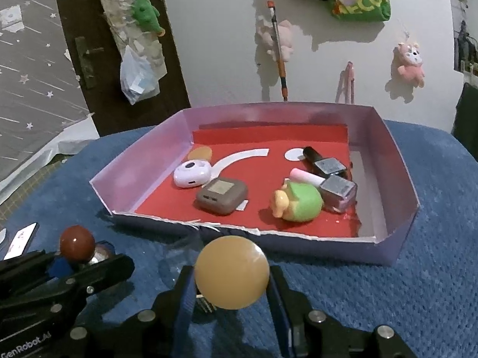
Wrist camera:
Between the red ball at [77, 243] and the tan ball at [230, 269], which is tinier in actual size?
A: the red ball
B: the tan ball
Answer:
A
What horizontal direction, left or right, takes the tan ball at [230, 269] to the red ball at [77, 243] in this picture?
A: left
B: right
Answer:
A
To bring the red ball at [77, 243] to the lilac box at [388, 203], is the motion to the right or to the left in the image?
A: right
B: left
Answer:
A
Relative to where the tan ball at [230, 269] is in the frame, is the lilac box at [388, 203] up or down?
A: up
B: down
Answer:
A
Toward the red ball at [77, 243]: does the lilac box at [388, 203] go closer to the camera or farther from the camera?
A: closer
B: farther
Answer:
A
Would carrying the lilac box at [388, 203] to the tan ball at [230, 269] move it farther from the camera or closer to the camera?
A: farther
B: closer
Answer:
B
